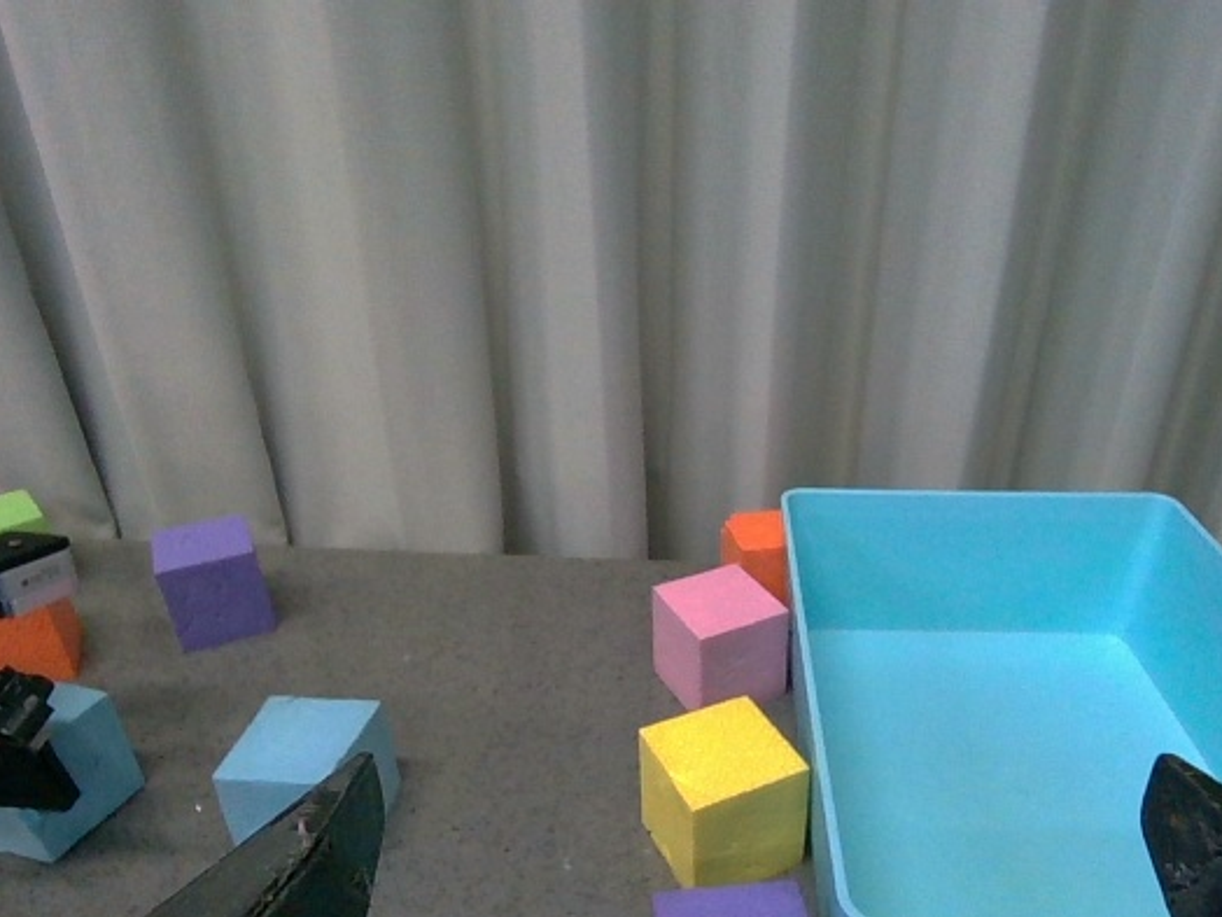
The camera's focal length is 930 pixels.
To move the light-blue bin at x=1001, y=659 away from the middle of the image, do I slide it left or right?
Right
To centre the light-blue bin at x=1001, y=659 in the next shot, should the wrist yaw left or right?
Right
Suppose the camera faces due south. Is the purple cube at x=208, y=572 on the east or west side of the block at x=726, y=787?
East
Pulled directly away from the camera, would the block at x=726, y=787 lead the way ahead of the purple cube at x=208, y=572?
No
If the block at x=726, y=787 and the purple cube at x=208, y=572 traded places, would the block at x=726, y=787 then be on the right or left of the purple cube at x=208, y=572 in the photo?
Left
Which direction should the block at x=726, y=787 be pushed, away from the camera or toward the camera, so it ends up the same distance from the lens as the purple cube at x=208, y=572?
Away from the camera
